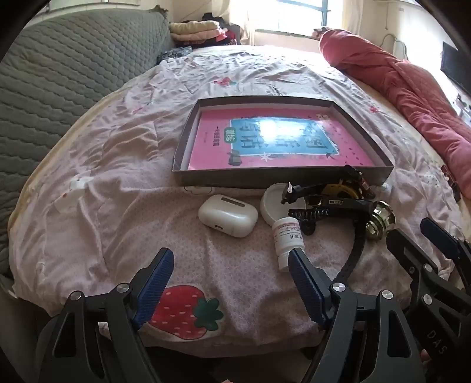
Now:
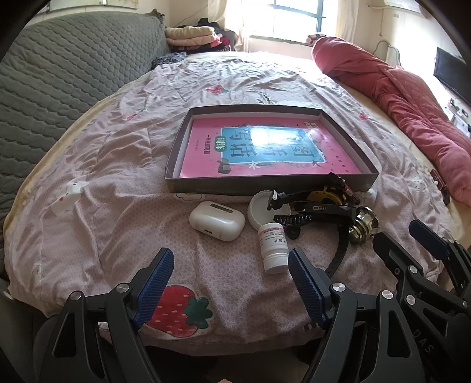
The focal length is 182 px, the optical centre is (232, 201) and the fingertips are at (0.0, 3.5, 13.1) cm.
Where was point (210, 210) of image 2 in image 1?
[221, 204]
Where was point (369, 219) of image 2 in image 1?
[386, 214]
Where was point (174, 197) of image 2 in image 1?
[182, 190]
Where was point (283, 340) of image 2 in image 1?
[296, 341]
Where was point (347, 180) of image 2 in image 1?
[363, 173]
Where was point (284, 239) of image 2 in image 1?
[300, 235]
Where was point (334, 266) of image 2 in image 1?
[351, 263]
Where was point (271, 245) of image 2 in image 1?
[287, 241]
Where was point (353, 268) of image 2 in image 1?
[370, 266]
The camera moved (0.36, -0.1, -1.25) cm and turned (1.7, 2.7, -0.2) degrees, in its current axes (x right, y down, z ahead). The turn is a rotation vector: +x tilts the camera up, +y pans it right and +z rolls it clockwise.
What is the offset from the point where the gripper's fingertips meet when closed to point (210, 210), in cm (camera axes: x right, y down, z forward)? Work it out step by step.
Match in image 1: (221, 204)
Lens distortion: small
Without the rotation = (221, 204) rotated by (-1.7, -2.7, 0.2) degrees = (212, 209)
Parallax in x = 212 − 210 = 2 px, too small to triangulate
Estimated depth ≈ 20.1 cm
Right of the camera = (x − centre x) × depth ÷ focal length = (210 − 232) × 20.1 ÷ 182 = -2.4 cm
Down from the camera = (y − centre y) × depth ÷ focal length = (210 − 201) × 20.1 ÷ 182 = 1.0 cm
From the fingertips = (right, down, depth) − fingertips = (-2.4, 1.0, 20.1) − (0.0, 3.5, 13.1) = (-2.4, -2.5, 7.0) cm
Between the fingers? no
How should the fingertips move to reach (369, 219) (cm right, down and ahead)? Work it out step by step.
Match in image 1: (386, 214)
Lens distortion: too large to triangulate
Estimated depth ≈ 17.2 cm
Right of the camera ≈ 16.4 cm
Down from the camera ≈ 2.1 cm
From the fingertips = (right, down, depth) − fingertips = (16.4, 2.1, 17.2) − (0.0, 3.5, 13.1) = (16.4, -1.4, 4.1) cm
Between the fingers? no
